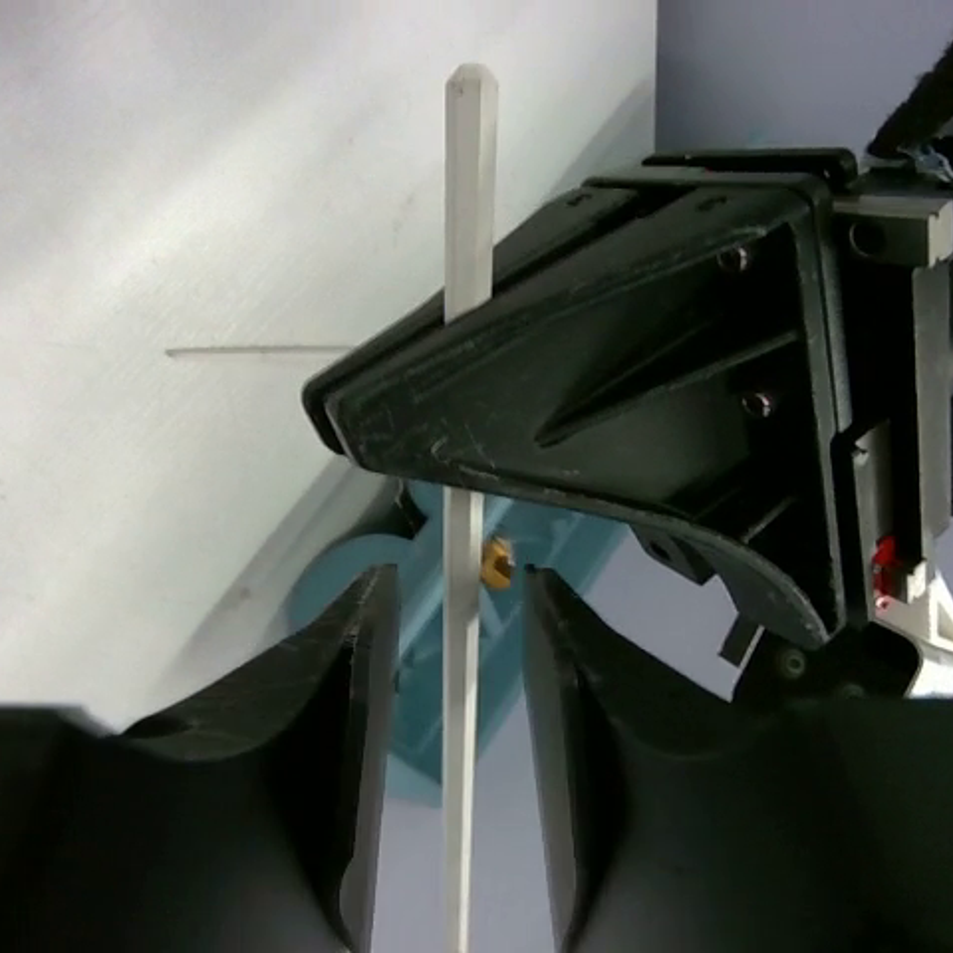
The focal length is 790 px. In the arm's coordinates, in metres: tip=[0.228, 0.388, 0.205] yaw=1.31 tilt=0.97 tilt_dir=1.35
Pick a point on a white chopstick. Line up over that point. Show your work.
White chopstick: at (465, 239)
Where the gripper would land: (455, 582)
Offset right in the image ≈ 0.022 m
Offset up in the image ≈ 0.058 m
Image right, in the arm's axes = (cos(yaw), sin(yaw)) = (cos(1.31), sin(1.31)) = (0.258, 0.966)
Image up, in the arm's axes = (-sin(yaw), cos(yaw)) = (-0.966, 0.258)
Move = offset right × image right + offset up × image up = 0.022 × (0.258, 0.966) + 0.058 × (-0.966, 0.258) = (-0.050, 0.036) m
New position = tip + move = (0.228, 0.388) + (-0.050, 0.036) = (0.178, 0.424) m
Length of the move = √((-0.050)² + 0.036²) = 0.062 m
Lined up before the move (within 0.02 m)? 0.062 ≥ 0.02, so no
